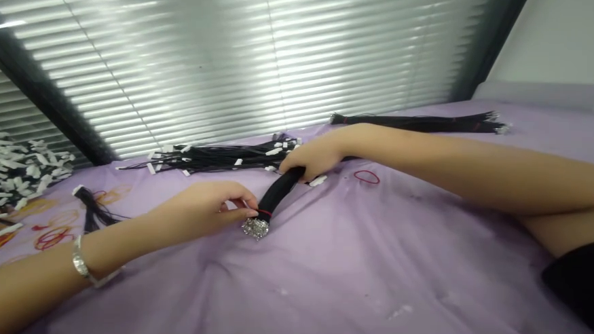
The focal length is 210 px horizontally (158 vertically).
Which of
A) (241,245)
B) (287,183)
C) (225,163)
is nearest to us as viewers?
(241,245)

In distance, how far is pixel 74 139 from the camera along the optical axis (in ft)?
1.517

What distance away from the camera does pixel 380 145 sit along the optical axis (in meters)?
0.245

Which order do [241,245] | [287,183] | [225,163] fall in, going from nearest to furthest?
[241,245], [287,183], [225,163]

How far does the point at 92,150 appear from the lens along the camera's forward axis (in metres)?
0.496

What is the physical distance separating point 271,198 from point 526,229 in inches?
9.68

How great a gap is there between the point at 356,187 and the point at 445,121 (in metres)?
0.340

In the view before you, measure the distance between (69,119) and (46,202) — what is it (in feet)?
0.901

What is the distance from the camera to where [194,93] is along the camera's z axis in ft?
1.730

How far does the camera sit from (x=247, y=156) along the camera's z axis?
1.440ft

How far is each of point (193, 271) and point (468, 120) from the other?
58.5 cm

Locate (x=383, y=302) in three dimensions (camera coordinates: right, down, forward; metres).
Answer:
(0.065, 0.137, 0.161)

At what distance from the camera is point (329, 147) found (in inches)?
10.49

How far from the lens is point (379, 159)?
0.253m

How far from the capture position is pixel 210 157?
0.451m

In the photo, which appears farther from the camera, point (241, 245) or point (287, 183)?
point (287, 183)

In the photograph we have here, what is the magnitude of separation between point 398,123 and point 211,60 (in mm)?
472

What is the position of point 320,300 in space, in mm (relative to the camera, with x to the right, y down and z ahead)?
(19, 142, 161)

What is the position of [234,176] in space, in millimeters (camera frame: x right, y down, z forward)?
(-111, 23, 365)

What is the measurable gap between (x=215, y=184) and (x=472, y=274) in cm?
23.8

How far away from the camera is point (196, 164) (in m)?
0.446
